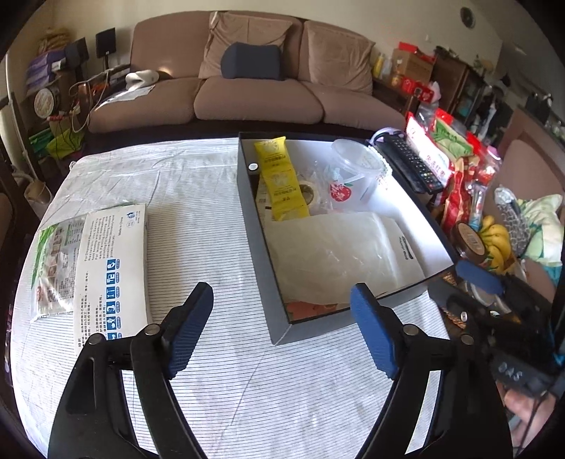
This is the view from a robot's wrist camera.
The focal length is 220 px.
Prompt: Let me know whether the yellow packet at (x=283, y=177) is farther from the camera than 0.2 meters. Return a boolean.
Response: true

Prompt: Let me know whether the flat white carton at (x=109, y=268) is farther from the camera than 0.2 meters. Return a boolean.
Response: true

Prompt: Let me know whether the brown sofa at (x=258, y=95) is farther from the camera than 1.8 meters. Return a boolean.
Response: false

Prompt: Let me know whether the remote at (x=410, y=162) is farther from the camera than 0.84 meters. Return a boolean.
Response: false

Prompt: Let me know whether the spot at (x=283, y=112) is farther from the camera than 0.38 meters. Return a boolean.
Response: true

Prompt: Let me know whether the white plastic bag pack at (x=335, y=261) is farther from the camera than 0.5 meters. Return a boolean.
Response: false

